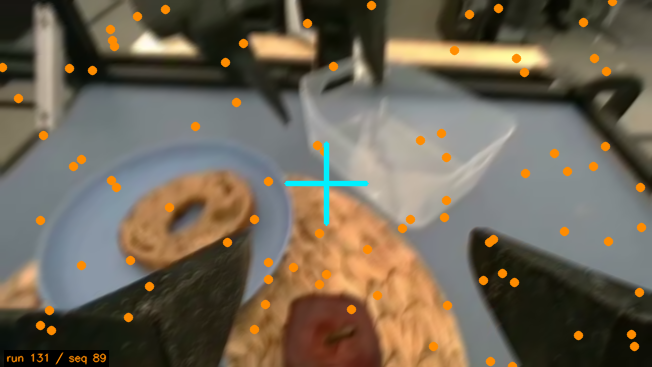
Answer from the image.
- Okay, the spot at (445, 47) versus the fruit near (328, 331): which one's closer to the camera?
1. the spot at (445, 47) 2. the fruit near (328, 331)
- 2
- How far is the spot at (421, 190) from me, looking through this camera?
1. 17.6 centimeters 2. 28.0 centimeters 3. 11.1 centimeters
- 2
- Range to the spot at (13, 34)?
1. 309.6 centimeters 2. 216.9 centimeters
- 2
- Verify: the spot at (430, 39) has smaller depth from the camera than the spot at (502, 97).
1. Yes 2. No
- 2
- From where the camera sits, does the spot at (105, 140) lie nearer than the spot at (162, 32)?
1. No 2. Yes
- 1
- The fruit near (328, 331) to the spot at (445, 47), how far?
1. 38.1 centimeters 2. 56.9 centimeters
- 2
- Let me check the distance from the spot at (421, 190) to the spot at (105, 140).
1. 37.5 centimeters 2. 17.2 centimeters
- 1
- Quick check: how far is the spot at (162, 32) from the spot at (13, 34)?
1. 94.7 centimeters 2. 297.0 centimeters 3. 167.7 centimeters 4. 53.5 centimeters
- 2
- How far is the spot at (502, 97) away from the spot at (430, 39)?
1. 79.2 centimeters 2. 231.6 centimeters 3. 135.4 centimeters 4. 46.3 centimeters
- 2
